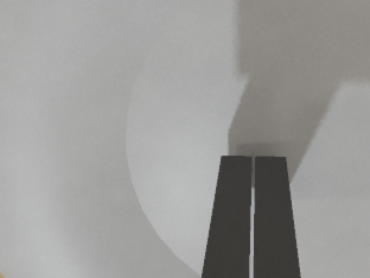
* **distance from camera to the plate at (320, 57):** 11.2 cm
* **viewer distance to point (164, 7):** 11.3 cm
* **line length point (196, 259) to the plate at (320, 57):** 8.5 cm
